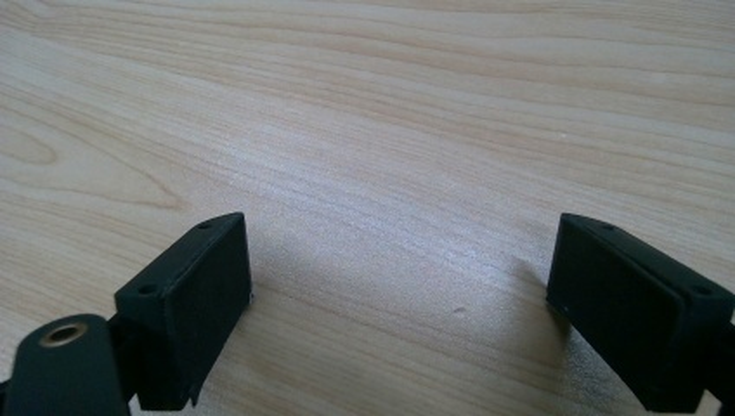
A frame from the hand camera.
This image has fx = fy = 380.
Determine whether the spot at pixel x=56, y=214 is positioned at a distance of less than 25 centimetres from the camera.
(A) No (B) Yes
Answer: (B) Yes
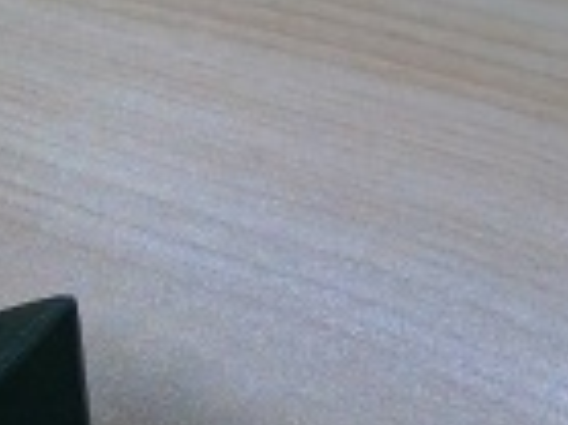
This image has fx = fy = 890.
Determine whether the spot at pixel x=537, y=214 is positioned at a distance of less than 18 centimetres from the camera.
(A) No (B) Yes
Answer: (B) Yes
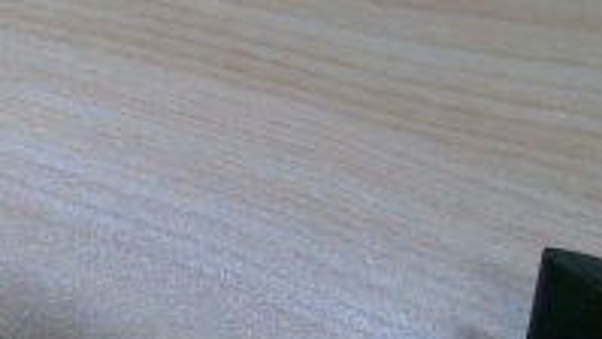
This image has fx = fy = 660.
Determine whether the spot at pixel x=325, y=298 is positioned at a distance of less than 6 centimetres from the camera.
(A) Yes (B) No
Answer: (B) No
